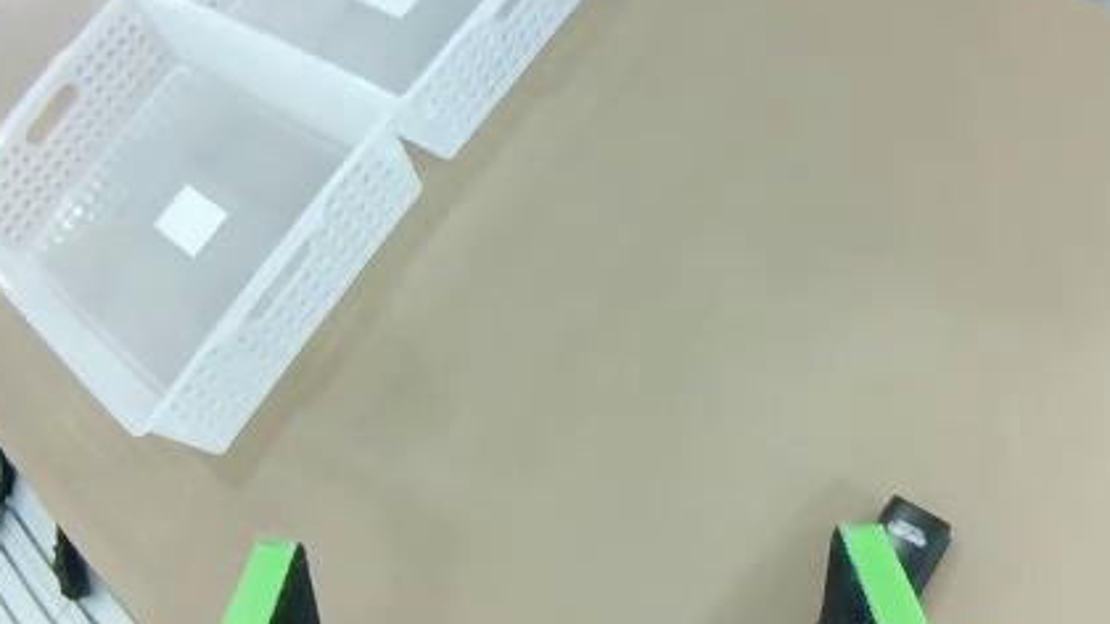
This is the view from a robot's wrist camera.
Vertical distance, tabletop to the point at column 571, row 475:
0 inches.
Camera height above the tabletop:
17 inches.
